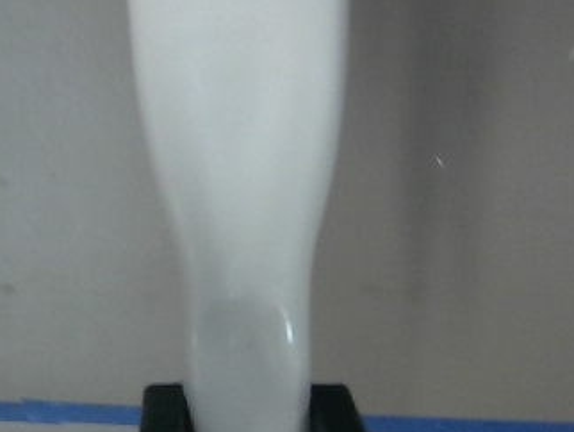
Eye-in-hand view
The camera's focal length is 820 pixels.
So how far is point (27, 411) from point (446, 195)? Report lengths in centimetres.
19.6

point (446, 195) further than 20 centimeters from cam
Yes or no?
yes

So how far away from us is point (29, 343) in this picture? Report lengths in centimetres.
33.7

